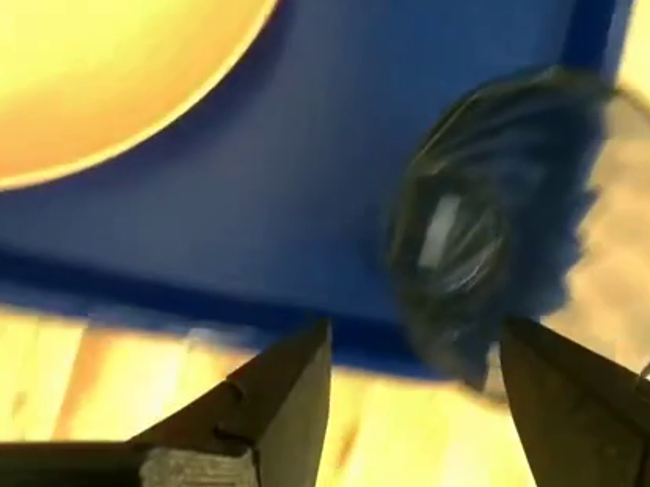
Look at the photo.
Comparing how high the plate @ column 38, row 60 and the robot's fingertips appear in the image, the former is higher.
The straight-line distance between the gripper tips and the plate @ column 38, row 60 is 0.196 m.
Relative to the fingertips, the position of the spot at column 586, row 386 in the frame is lower.
